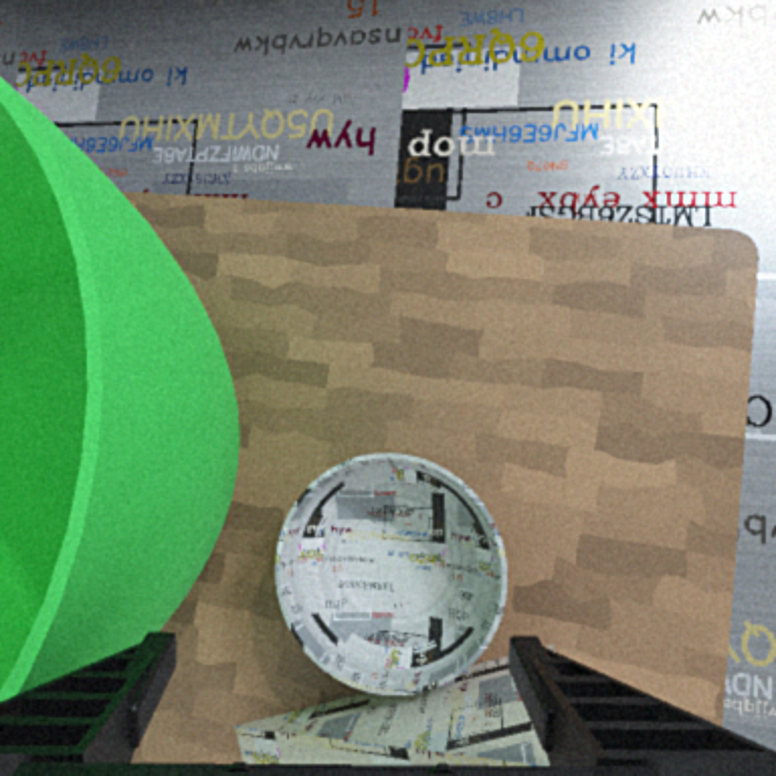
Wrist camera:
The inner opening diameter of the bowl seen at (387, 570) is 8.9 cm.
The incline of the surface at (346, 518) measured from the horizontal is 38 degrees.
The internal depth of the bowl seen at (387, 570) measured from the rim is 3.3 cm.
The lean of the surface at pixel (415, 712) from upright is 0 degrees.
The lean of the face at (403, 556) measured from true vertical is 90 degrees.
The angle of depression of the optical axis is 78 degrees.
